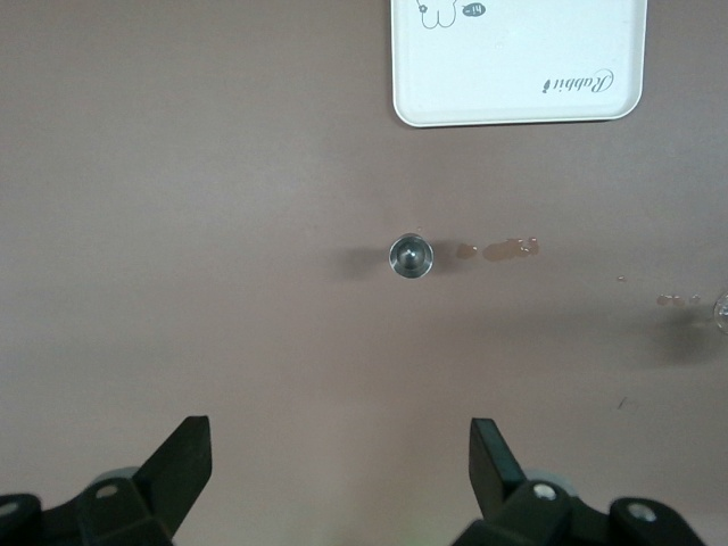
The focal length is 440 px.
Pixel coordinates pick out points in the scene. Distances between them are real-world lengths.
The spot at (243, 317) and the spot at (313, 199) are 0.192 meters apart.
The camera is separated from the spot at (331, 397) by 0.631 meters.
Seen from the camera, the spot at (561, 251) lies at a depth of 0.585 meters.
